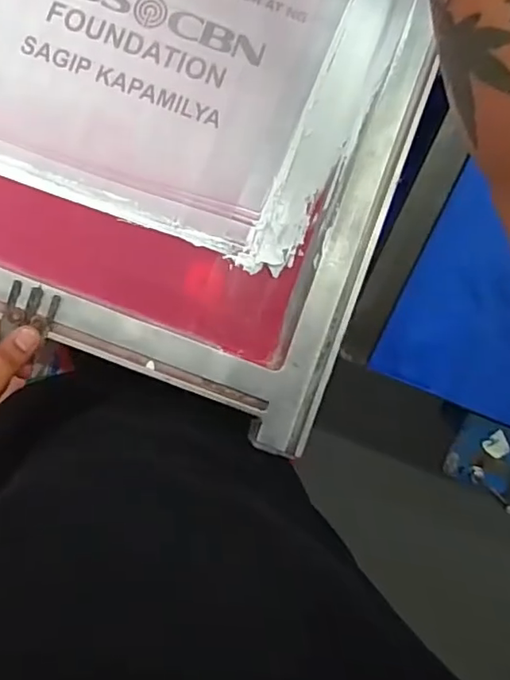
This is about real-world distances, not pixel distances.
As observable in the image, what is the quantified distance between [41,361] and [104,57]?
384mm

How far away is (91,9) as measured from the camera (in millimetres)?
416

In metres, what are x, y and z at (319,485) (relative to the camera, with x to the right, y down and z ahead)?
(0.090, 0.217, 0.996)

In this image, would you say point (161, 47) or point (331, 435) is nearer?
point (161, 47)

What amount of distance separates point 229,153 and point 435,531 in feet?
2.081

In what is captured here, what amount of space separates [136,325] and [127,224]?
0.280ft

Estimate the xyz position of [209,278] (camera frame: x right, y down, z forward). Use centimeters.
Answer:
(-4.1, -5.6, 47.8)

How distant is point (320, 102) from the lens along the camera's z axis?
470 mm

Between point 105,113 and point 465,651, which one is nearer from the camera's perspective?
point 105,113

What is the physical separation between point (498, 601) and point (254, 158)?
2.123 feet

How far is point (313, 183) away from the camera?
482 mm

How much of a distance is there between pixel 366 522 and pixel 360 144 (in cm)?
64.6

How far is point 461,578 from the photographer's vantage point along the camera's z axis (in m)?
0.865

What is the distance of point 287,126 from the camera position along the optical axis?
46.9cm

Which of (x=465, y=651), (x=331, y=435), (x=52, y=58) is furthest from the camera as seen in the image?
(x=331, y=435)

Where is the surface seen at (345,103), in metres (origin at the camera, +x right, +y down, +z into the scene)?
(0.077, -0.205, 0.475)

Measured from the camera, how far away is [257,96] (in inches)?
18.16

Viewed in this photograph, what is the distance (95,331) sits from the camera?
0.436 m

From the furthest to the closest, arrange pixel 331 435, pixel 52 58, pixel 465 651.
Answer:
pixel 331 435, pixel 465 651, pixel 52 58

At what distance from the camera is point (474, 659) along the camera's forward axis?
0.867 meters

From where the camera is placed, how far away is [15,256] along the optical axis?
44.5 cm

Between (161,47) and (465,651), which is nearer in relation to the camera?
(161,47)

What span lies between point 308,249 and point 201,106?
15.2 cm
